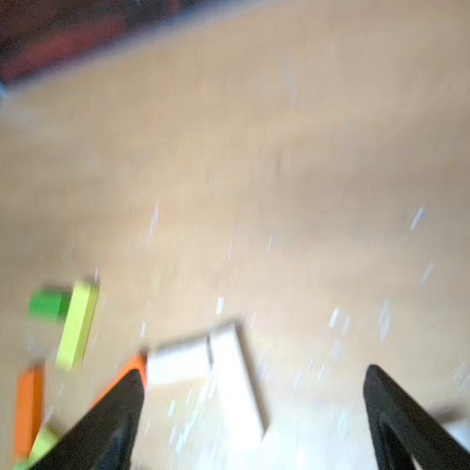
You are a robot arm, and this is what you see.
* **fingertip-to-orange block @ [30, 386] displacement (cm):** left: 27, down: 22 and forward: 15
